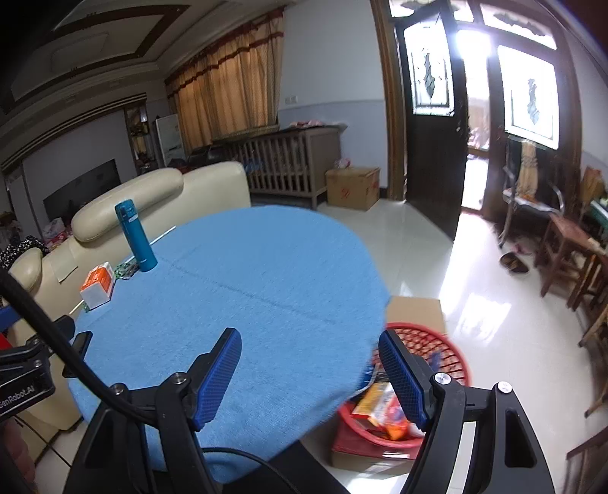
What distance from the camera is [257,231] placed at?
68.4 cm

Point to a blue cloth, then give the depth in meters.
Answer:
[247,285], 0.478 meters

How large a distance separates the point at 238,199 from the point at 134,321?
831mm

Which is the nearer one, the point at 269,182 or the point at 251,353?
the point at 251,353

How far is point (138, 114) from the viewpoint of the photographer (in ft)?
9.270

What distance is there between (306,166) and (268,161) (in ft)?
1.529

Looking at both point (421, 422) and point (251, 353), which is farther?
point (251, 353)

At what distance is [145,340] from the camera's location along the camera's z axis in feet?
1.204

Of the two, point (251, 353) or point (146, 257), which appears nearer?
point (251, 353)

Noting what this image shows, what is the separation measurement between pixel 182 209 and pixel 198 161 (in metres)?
3.060

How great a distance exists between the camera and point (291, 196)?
237.4cm

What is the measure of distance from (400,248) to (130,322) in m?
1.646

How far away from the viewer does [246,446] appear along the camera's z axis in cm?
21.7

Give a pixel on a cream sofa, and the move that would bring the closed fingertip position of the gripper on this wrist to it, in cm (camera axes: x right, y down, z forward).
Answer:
[151, 198], offset (-60.0, -30.6, 59.5)

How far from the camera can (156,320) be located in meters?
0.413

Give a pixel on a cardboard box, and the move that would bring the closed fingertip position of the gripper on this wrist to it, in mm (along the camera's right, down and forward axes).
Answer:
(416, 308), offset (290, 71, 445)

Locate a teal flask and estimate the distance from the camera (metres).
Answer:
[136,236], 0.520 metres

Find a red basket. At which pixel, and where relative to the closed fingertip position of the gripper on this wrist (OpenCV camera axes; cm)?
[448,353], offset (26.4, 12.4, 23.2)

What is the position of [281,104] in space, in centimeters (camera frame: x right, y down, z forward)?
(-33.0, -205.2, 239.3)

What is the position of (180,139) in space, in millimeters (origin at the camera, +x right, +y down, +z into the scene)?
(-2496, -2526, 3571)

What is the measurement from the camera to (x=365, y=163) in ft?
7.616

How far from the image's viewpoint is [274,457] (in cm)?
23.2
